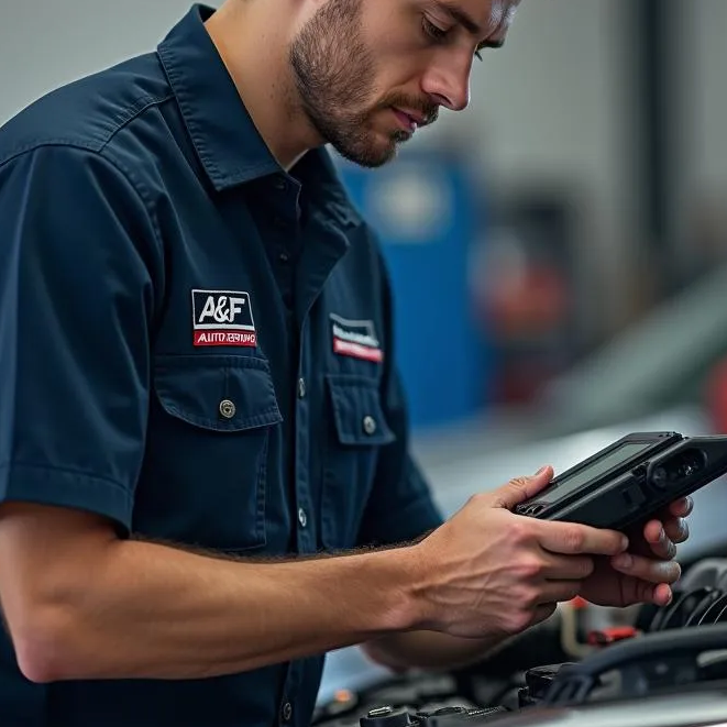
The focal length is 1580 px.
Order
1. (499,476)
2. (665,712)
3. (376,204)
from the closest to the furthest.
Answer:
(665,712) < (499,476) < (376,204)

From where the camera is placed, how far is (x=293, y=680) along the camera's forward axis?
1.57 metres

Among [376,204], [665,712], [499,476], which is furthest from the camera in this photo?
[376,204]

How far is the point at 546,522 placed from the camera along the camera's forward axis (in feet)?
4.39

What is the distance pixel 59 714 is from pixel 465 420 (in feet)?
26.3

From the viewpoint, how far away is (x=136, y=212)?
53.5 inches

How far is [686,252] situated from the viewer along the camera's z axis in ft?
32.1

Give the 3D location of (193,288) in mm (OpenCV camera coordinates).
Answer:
(-152, -67, 1415)

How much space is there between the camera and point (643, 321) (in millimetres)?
9722

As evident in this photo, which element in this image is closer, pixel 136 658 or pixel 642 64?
pixel 136 658

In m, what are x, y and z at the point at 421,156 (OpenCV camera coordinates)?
(0.35, -1.25, 9.51)

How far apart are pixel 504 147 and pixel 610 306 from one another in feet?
4.51

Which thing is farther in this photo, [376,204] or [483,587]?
[376,204]

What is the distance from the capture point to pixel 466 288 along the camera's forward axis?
942 cm

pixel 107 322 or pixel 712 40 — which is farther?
pixel 712 40

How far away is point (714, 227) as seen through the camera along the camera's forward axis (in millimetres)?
9654

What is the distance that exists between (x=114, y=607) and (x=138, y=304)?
0.84 feet

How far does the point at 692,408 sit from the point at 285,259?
8.35 feet

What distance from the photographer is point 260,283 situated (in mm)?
1528

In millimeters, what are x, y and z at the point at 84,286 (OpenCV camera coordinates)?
(-227, -63, 1291)

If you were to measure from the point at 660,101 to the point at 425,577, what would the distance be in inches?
382

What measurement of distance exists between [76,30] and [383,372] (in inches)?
353

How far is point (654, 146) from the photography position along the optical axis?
10685 mm
